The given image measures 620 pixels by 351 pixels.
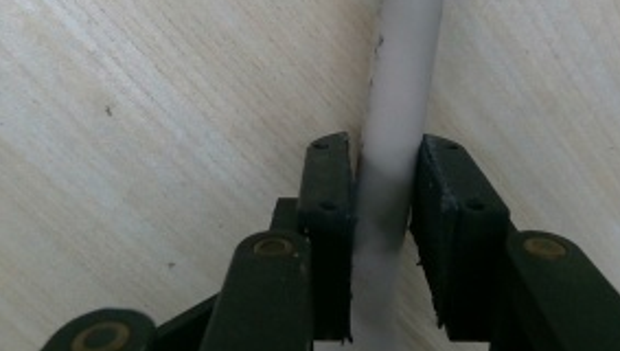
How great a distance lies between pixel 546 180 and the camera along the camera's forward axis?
4.78 inches

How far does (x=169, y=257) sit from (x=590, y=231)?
0.11 meters

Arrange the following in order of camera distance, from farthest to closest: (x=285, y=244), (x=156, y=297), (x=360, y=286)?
(x=156, y=297) → (x=360, y=286) → (x=285, y=244)

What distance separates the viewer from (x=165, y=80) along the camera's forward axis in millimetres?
109

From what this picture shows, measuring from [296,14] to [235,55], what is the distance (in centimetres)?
1.7

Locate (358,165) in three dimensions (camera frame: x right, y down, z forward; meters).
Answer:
(0.010, -0.002, 0.094)

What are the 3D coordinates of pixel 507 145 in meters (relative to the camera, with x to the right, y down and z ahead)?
(0.050, -0.008, 0.118)

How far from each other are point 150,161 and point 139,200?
1.0cm

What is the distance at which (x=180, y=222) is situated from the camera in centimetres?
12.0

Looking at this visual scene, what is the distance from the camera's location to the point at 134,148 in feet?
0.37

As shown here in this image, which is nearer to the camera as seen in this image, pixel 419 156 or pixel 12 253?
pixel 419 156

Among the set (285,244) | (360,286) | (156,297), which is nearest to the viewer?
(285,244)

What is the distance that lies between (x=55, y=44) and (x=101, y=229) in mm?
44

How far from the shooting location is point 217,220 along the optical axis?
120mm

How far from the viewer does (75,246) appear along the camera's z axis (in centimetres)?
12.0

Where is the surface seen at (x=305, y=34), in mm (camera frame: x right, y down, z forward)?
(-1, -32, 108)

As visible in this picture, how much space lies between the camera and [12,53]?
4.17 inches

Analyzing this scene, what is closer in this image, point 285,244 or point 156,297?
point 285,244

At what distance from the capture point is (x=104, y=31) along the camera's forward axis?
4.15 inches

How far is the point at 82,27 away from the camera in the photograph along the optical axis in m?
0.10

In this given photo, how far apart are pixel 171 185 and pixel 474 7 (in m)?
0.08

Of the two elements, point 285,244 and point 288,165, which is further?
point 288,165

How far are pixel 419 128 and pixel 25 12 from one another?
0.286 feet
